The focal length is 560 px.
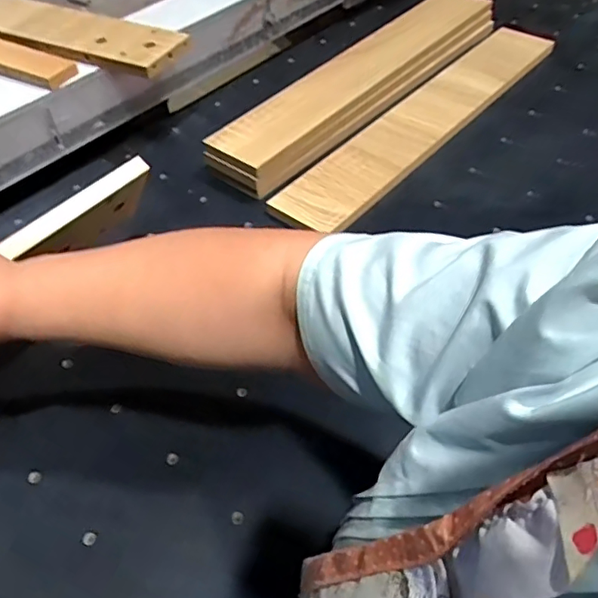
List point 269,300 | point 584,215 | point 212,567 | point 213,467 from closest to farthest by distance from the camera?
1. point 269,300
2. point 212,567
3. point 213,467
4. point 584,215

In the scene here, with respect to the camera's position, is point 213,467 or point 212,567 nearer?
point 212,567

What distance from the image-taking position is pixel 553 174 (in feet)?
2.261

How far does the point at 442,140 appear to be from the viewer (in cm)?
74.3

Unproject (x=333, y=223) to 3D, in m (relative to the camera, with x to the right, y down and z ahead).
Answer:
(0.038, -0.085, 0.625)

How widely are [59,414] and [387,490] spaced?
0.336 meters

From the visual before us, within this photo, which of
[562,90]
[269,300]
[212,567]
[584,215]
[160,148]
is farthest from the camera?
[562,90]

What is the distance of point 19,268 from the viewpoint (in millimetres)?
369

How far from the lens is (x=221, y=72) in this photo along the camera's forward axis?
3.002ft

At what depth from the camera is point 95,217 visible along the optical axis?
0.525m

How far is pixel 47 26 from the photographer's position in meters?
0.714

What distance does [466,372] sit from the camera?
0.806 feet

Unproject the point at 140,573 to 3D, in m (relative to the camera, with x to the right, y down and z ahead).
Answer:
(-0.114, 0.197, 0.403)

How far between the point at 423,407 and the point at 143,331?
7.25 inches

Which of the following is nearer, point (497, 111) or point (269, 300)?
point (269, 300)

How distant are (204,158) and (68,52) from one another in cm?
20.4

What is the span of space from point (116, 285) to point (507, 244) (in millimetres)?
234

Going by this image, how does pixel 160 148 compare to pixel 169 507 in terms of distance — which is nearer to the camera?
pixel 169 507

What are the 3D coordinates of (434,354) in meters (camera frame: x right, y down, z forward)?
(0.062, 0.026, 0.258)

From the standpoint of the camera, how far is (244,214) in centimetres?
65.2

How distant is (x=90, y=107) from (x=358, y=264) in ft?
1.759

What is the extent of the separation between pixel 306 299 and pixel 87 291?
144mm

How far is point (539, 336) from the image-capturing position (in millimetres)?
200
